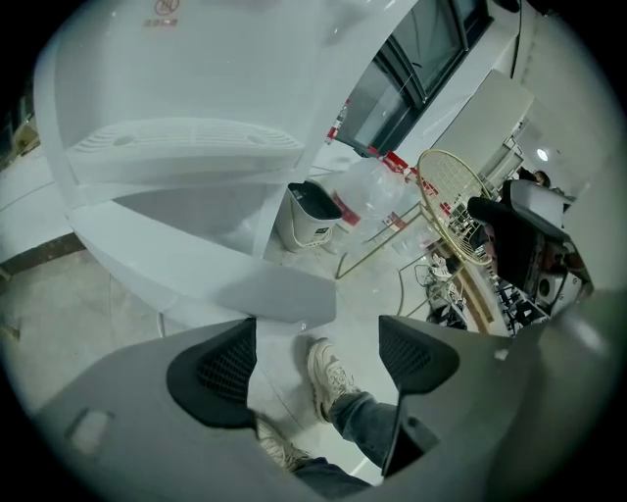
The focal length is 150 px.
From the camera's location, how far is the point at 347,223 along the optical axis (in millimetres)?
623

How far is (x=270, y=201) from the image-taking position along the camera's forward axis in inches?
10.51

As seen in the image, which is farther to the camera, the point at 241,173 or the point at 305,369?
the point at 305,369

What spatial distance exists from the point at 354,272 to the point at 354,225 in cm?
24.9

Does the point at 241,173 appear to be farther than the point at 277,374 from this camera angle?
No

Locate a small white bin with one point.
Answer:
(311,214)

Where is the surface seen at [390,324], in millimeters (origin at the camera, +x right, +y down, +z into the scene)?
(43, 43, 75)

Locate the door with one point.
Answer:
(235, 284)

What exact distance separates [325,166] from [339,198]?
0.183m

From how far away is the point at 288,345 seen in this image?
411mm

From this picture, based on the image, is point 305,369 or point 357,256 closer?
point 305,369

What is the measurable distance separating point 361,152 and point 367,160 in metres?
0.576

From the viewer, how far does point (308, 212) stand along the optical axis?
0.611 m

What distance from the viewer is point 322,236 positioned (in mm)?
617

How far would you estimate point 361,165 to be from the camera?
1.754 ft

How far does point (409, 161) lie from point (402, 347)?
1.574 m

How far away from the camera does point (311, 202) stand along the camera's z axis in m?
0.658

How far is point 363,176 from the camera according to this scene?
1.703ft

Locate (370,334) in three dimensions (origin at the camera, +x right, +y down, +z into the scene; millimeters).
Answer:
(237, 367, 559)
